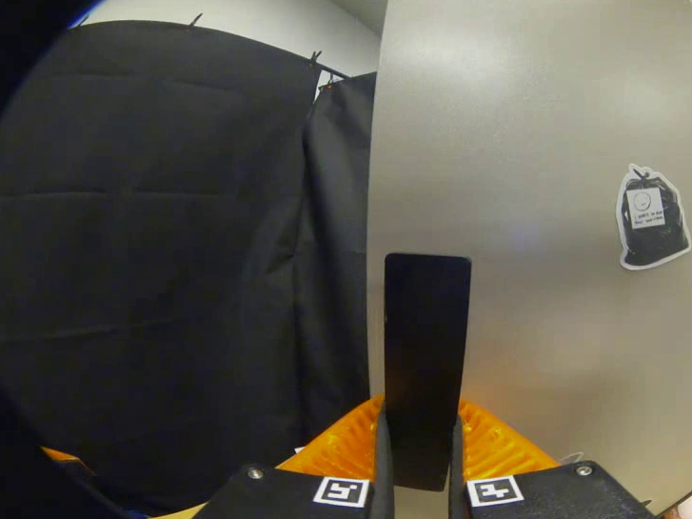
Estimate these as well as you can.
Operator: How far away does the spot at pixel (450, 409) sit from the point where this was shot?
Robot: 10.7 cm.
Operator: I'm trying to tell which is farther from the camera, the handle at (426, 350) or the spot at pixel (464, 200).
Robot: The spot at pixel (464, 200).
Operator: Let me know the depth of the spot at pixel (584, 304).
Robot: 10.2 cm.
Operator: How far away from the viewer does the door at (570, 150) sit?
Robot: 10.0 cm.
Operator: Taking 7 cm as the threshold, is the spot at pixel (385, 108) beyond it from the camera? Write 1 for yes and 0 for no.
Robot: 1
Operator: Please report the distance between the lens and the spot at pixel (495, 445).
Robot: 8.3 cm.
